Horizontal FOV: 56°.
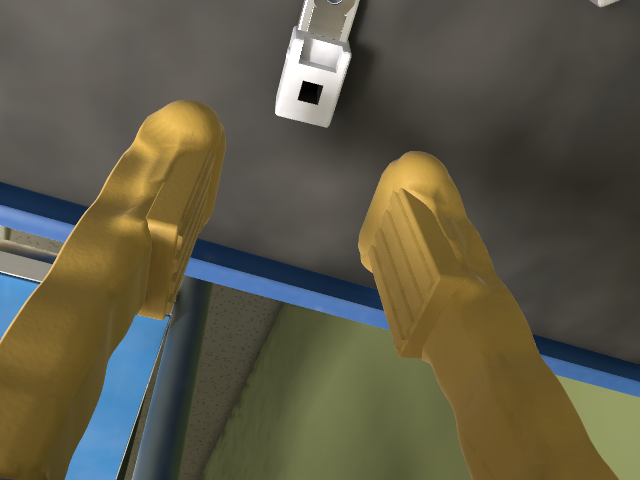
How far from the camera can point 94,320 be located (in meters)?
0.078

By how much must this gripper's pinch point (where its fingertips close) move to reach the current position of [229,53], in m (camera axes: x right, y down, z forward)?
(-0.020, -0.039, 0.030)

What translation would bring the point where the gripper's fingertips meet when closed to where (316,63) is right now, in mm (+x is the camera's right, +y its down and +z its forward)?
(4, -35, 23)

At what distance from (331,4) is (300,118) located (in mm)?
30

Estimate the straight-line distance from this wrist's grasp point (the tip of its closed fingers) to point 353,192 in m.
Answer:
0.060

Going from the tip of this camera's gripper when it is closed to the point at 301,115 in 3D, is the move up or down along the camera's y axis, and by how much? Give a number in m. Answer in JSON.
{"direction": "up", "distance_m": 0.022}

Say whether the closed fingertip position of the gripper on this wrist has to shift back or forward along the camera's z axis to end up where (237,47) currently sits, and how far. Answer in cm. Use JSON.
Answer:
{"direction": "forward", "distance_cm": 2.9}

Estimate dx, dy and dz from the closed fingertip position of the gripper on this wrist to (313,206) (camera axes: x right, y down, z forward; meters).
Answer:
(0.003, 0.001, 0.060)

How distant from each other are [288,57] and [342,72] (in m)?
0.015

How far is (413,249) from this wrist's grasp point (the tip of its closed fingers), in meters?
0.035

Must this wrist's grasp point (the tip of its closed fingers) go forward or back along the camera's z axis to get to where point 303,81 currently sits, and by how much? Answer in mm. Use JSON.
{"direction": "forward", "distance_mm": 31}

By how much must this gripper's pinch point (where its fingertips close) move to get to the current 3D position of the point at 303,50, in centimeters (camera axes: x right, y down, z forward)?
(0.1, -3.8, 2.1)

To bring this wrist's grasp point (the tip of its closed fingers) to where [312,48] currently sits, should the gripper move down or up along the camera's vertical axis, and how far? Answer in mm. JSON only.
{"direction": "up", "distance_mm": 38}

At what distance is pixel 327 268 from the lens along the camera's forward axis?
211mm

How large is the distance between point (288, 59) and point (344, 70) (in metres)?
0.015

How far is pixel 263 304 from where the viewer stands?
4.969 feet

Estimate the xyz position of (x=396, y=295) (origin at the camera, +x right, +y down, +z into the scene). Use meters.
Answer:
(0.015, 0.011, 0.118)

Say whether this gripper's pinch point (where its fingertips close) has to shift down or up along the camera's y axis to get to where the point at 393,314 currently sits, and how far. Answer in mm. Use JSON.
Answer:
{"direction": "down", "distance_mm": 27}

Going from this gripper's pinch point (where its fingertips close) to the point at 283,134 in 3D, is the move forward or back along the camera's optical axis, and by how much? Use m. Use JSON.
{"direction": "forward", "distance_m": 0.045}

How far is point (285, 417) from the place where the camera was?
1.198m
